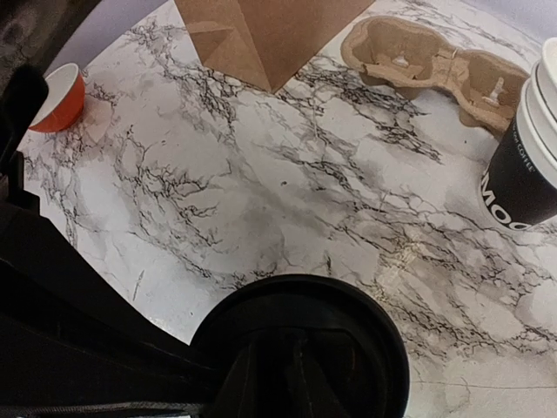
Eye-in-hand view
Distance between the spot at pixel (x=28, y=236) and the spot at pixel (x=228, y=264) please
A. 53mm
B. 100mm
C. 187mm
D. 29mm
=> C
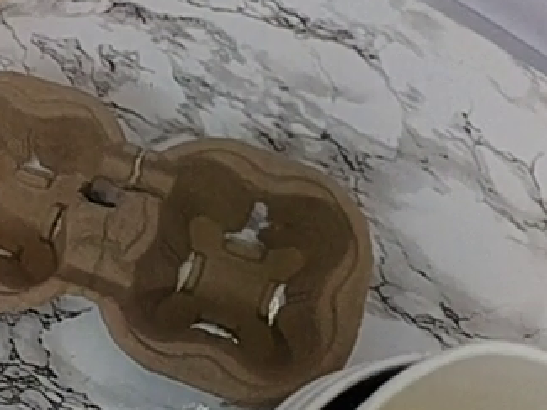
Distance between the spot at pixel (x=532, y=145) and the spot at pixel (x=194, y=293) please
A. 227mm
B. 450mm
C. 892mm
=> A
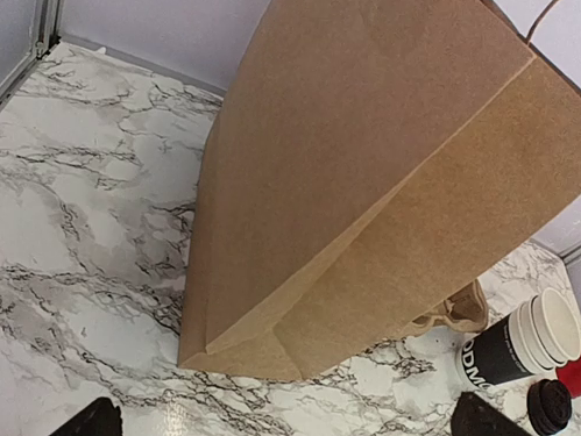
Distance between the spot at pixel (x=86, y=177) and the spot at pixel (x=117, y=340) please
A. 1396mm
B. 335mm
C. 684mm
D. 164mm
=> D
